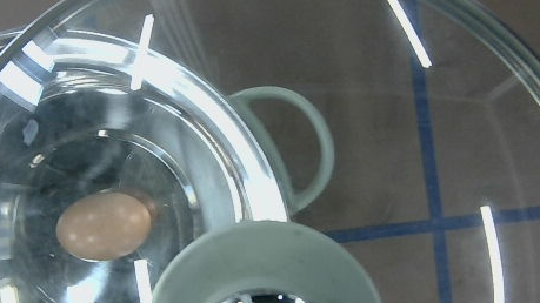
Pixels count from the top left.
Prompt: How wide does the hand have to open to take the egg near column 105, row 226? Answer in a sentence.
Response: From the image, the width of the egg near column 105, row 226 is estimated at 35 millimetres.

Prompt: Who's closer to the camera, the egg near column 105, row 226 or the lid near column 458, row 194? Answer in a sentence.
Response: Comparing how far the egg near column 105, row 226 and the lid near column 458, row 194 are from the camera, the nearer is the egg.

